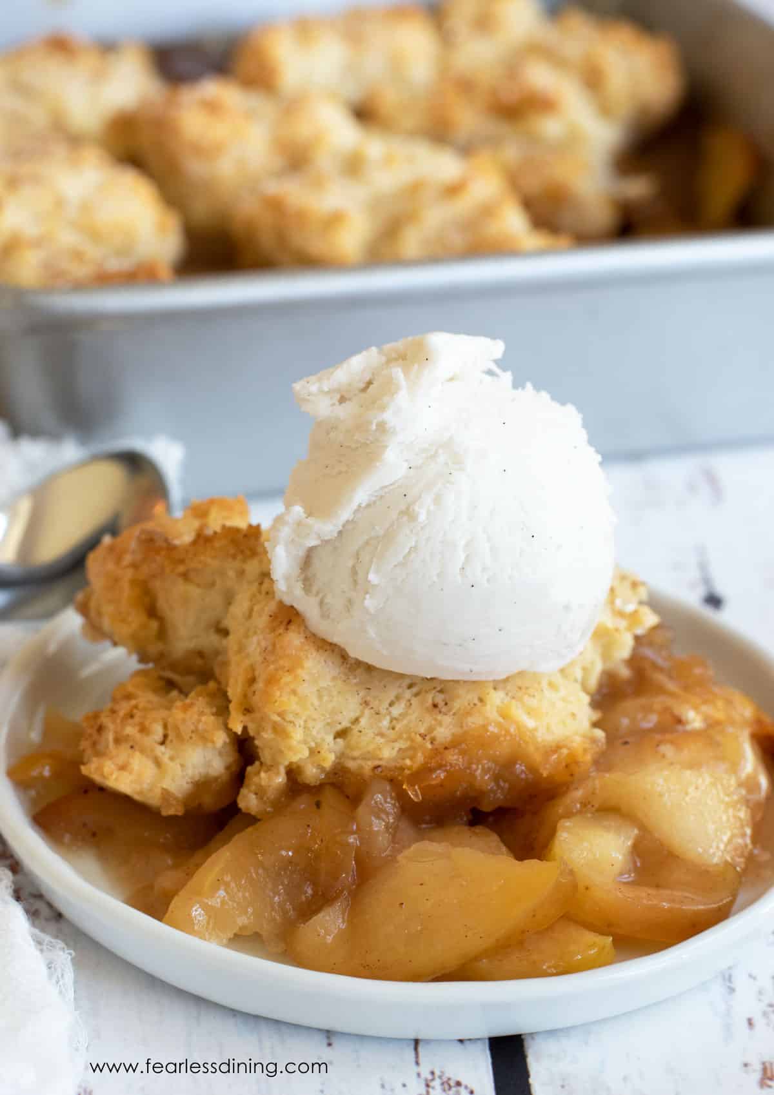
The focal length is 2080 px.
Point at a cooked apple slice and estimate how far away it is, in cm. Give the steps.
Position in the image: (426, 913)
Opposite edges: (290, 953), (562, 872)
Size in the image = √((562 - 290)² + (953 - 872)²) = 284 px
True size ≈ 4.6 cm
Depth = focal length · true size / size in the image = 2080 · 4.6 / 284 = 33.7 cm
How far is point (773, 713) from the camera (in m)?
0.40
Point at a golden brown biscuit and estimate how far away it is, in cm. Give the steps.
Position in the image: (413, 713)
Opposite edges: (232, 710), (593, 716)
Size in the image = √((593 - 232)² + (716 - 710)²) = 361 px
True size ≈ 6.3 cm
Depth = focal length · true size / size in the image = 2080 · 6.3 / 361 = 36.3 cm
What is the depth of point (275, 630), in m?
0.36
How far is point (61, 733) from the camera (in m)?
0.39
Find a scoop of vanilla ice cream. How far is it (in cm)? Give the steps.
Position in the image: (442, 514)
Opposite edges: (327, 370), (560, 666)
Size in the image = √((560 - 327)² + (666 - 370)²) = 377 px
True size ≈ 6.5 cm
Depth = focal length · true size / size in the image = 2080 · 6.5 / 377 = 35.9 cm
